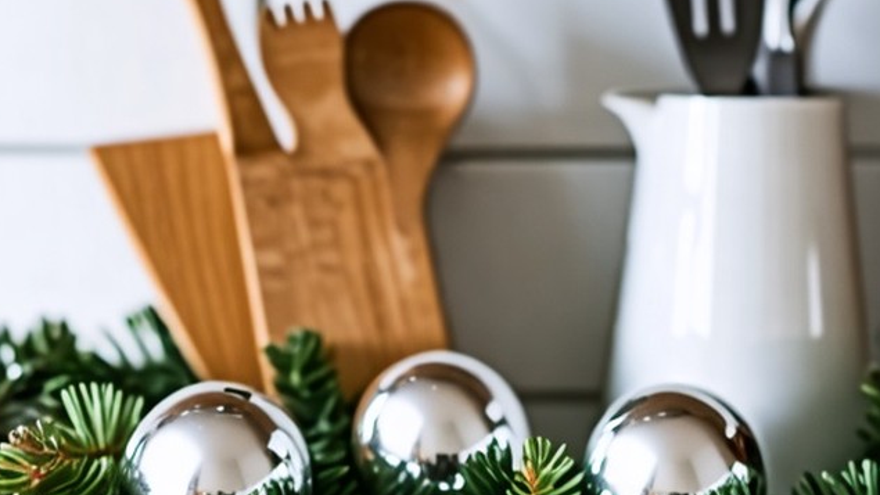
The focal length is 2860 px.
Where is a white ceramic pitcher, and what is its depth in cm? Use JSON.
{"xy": [747, 269], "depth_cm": 126.9}
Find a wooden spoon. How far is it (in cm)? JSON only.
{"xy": [410, 94], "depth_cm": 136.3}
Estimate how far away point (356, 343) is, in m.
1.31
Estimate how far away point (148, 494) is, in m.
1.14
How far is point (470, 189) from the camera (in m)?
1.41
